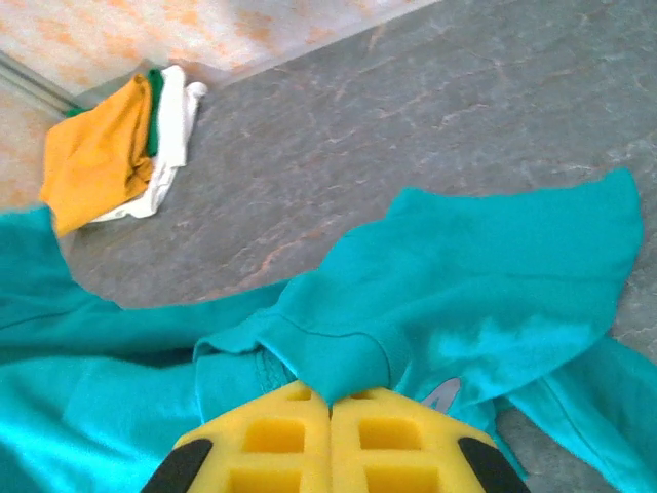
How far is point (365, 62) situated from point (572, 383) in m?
0.363

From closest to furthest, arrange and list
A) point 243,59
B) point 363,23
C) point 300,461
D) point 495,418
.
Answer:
point 300,461 → point 495,418 → point 363,23 → point 243,59

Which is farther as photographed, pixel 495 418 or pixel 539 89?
pixel 539 89

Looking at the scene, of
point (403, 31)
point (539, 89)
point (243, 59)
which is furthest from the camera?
point (243, 59)

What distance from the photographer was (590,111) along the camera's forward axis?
0.287 meters

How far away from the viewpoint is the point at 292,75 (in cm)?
50.2

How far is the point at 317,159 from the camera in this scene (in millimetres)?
422

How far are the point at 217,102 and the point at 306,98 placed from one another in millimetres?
176

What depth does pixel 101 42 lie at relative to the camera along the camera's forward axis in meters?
0.592

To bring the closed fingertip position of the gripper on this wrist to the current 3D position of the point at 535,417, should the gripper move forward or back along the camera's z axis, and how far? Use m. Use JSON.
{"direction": "forward", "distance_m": 0.134}

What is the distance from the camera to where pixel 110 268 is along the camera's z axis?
22.50 inches

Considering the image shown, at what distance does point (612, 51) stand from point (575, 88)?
1.40 inches

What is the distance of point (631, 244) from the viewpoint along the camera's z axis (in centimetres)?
23.7

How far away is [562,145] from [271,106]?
338mm

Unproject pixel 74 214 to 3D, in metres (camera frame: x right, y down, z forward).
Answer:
(-0.385, -0.043, 0.593)

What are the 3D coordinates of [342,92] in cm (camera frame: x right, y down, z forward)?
(1.1, -16.4, 43.8)

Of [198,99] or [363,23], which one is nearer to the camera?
[363,23]

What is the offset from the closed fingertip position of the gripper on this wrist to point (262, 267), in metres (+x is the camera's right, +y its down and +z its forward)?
(-0.072, -0.010, 0.316)

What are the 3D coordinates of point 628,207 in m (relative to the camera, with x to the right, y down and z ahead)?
(0.183, -0.022, 0.245)

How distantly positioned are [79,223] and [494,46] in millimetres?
605

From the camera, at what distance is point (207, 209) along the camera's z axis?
0.496m

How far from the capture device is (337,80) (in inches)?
17.75

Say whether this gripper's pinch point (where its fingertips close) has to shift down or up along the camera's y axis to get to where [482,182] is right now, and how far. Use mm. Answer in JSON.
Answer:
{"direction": "up", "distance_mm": 83}

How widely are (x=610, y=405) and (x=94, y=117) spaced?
28.84 inches

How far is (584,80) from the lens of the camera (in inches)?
11.72

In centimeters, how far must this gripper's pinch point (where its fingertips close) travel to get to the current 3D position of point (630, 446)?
20.5

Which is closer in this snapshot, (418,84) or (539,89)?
(539,89)
